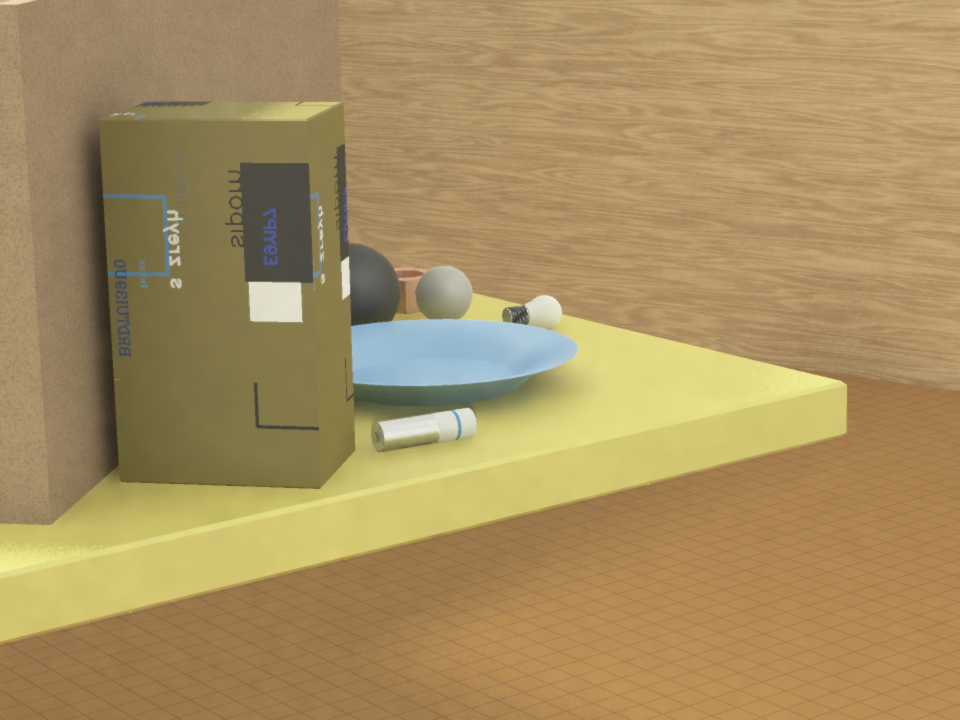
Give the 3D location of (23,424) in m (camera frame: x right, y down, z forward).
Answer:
(-0.193, 0.027, 0.970)

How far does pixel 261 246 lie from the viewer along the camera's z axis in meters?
1.002

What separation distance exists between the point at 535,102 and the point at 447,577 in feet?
6.202

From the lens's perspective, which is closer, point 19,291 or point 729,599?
point 19,291

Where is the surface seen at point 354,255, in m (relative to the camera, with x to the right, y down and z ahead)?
(-0.071, -0.059, 1.291)

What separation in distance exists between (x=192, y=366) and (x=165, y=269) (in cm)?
4.5

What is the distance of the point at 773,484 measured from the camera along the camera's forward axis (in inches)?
163.64

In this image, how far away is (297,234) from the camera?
0.998 m

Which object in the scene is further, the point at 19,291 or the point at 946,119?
the point at 946,119

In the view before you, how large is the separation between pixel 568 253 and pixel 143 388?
4.330m

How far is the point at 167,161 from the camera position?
1002 mm

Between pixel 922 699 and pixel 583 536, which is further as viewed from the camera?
pixel 583 536

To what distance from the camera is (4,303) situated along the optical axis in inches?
37.76

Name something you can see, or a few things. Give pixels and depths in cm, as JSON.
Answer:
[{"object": "battery", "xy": [423, 429], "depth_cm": 108.4}, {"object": "bulb", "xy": [535, 313], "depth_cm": 132.4}]

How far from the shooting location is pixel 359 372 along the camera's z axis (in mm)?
1224

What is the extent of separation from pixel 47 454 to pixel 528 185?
442.5cm

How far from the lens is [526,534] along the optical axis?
3894mm

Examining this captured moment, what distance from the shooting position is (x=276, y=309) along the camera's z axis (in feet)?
3.306
